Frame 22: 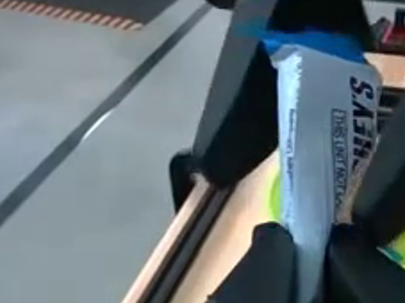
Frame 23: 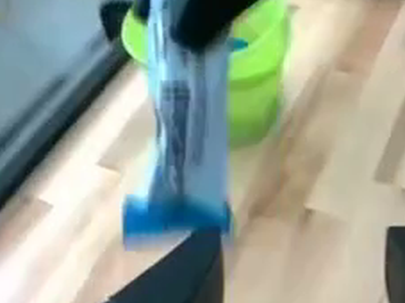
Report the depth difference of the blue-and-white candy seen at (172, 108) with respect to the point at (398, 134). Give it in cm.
-36.1 centimeters
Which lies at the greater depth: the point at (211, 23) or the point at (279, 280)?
The point at (279, 280)
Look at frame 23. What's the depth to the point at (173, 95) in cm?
15.0 centimeters
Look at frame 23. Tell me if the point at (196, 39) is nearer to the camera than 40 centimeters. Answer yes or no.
Yes
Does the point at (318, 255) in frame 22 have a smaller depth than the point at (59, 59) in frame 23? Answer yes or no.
Yes
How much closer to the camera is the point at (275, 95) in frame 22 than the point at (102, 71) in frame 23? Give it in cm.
53.7 centimeters
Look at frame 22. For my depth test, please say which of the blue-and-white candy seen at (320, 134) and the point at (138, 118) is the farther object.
The point at (138, 118)
